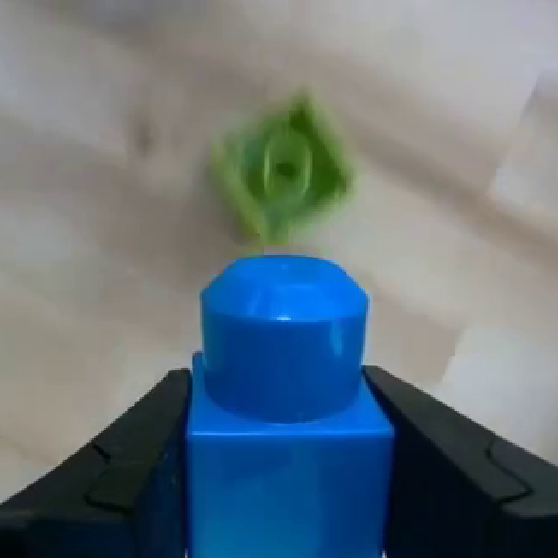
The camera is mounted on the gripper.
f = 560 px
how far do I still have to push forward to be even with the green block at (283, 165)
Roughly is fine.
~6 centimetres.
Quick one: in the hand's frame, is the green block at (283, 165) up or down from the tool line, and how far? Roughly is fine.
Up: 4 centimetres.
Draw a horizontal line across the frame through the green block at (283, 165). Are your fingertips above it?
No.
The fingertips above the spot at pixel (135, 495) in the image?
Yes.
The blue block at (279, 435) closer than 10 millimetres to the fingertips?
No.
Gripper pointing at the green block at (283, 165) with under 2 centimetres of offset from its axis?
No.
